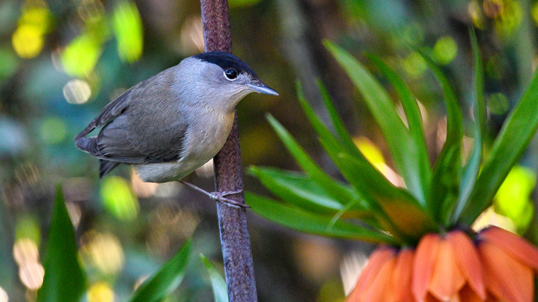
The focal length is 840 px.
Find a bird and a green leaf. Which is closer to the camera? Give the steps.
Bird: at (173, 119), depth ≈ 35.2 cm
Green leaf: at (479, 131), depth ≈ 30.3 cm
Depths: 30.3 < 35.2
Closer: green leaf
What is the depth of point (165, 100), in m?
0.359
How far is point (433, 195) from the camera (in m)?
0.301
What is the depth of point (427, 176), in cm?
31.0
